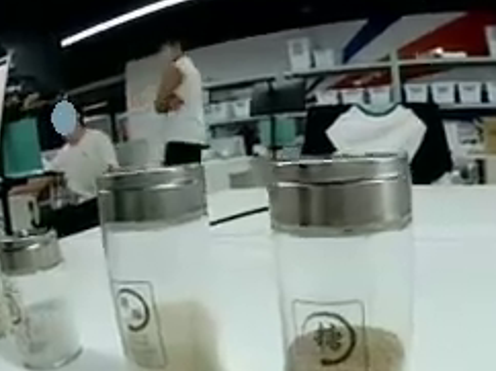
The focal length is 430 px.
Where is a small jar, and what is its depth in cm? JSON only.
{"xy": [343, 212], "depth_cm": 13.7}
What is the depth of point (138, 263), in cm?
18.3
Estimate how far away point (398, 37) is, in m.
4.606
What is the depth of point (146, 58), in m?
4.849
